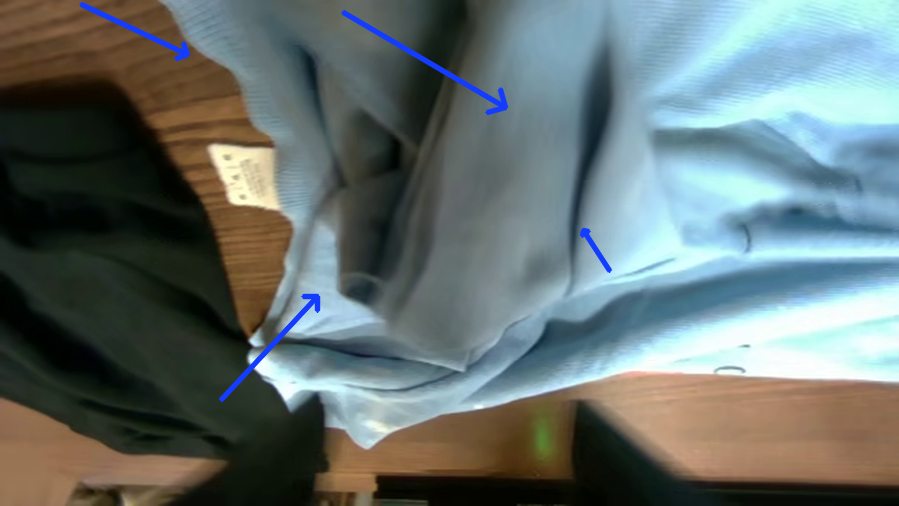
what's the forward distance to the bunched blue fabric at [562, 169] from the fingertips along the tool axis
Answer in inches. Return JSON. {"result_in": 1.4}
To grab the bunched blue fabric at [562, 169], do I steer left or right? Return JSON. {"result": "right"}
